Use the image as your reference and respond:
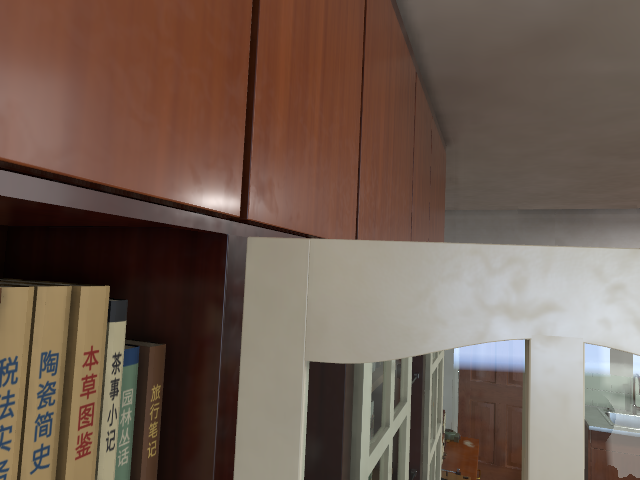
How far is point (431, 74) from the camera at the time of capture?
4.918ft

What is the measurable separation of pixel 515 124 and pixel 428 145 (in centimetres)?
55.3

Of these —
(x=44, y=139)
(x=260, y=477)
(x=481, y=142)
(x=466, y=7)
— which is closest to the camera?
(x=44, y=139)

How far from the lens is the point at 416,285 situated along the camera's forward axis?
37.7cm

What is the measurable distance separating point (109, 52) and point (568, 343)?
39.8 cm

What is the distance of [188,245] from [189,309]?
0.063 metres

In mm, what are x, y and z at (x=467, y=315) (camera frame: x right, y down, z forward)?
(124, 63, 367)

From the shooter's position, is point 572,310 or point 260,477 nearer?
point 572,310

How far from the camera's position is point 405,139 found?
123.3 centimetres

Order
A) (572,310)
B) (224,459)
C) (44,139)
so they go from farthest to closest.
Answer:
(224,459), (572,310), (44,139)

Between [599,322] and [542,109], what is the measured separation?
1673 millimetres

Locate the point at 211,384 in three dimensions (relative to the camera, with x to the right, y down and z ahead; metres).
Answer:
(-0.103, 0.137, 0.414)

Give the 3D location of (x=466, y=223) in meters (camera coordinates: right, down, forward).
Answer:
(1.488, -0.168, 4.444)

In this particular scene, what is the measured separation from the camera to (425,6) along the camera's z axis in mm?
1122

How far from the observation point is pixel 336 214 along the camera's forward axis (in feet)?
2.291

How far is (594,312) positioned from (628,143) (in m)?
2.263

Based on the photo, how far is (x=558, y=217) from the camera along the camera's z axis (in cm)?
414.6

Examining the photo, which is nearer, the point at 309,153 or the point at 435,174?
the point at 309,153

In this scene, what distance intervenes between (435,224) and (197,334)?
1624mm

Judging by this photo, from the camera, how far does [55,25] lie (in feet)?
0.812

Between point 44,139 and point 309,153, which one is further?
point 309,153

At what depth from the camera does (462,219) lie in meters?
4.462

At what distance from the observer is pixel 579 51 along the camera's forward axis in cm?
130.6
